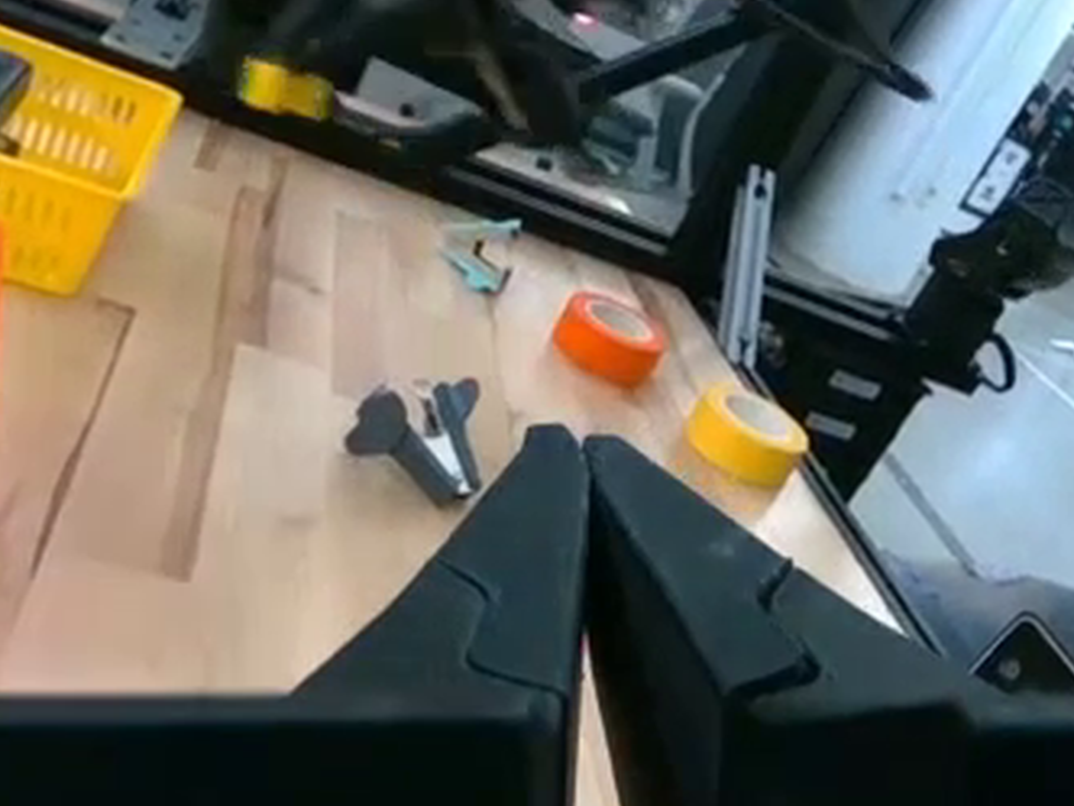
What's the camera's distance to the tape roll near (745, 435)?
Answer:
Looks like 0.557 meters.
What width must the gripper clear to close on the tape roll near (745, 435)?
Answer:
0.060 meters
